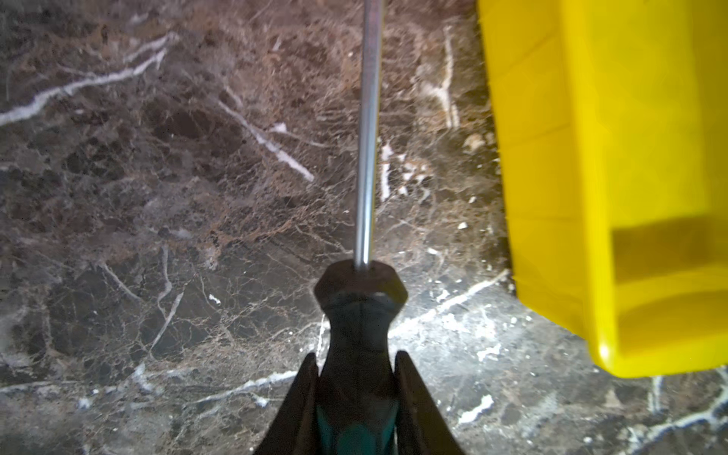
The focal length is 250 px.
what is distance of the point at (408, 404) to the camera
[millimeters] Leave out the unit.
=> 70
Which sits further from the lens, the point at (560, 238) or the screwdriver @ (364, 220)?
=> point at (560, 238)
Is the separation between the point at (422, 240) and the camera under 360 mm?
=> yes
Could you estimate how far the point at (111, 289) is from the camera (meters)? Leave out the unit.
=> 0.180
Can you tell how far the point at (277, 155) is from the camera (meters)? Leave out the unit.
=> 0.184
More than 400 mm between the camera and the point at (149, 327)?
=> no
